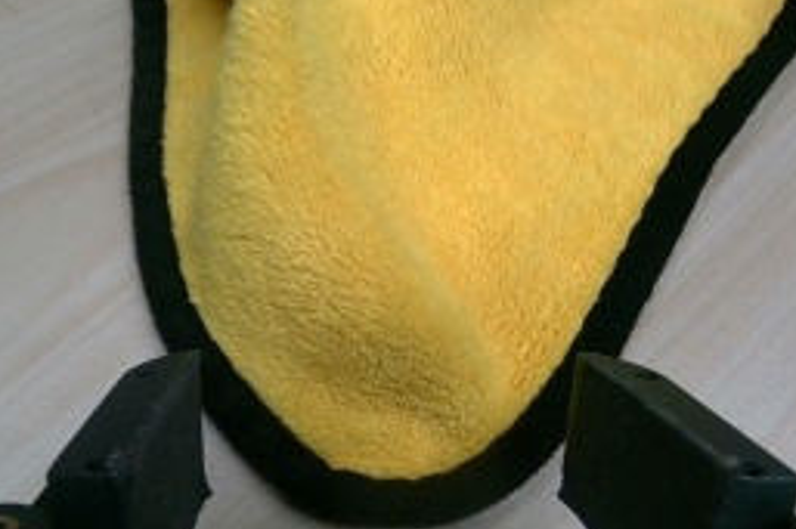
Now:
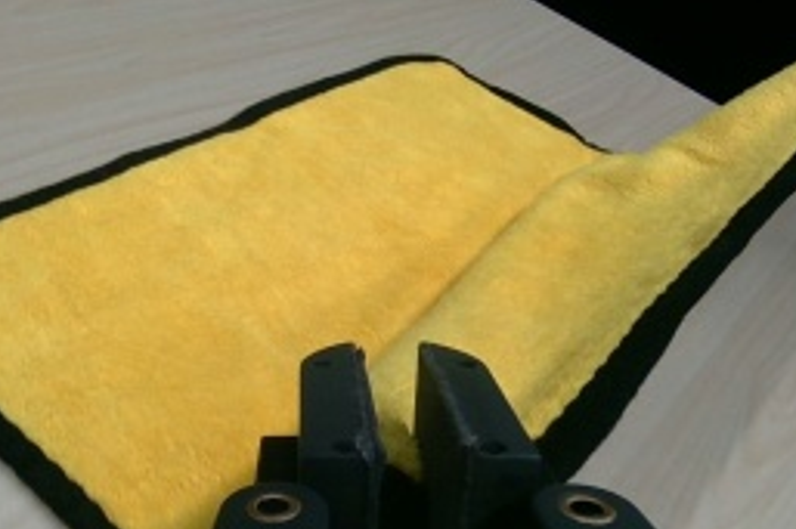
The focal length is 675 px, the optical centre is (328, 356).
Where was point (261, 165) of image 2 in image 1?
out of view
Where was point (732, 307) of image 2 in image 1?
out of view
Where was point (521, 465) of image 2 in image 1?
on the gripper
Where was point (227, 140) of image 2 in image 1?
out of view
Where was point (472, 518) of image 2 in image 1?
on the gripper
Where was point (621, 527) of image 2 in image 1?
on the gripper
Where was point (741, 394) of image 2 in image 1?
out of view
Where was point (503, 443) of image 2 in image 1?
on the gripper
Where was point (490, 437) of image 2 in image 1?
on the gripper
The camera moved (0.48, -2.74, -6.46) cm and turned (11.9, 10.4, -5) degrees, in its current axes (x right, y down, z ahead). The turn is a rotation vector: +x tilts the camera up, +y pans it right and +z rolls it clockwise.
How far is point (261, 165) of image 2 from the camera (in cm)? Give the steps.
In image 1: out of view, so can't triangulate
Depth ≈ 32.7 cm
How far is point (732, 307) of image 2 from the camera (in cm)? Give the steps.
In image 1: out of view, so can't triangulate
Depth ≈ 34.4 cm
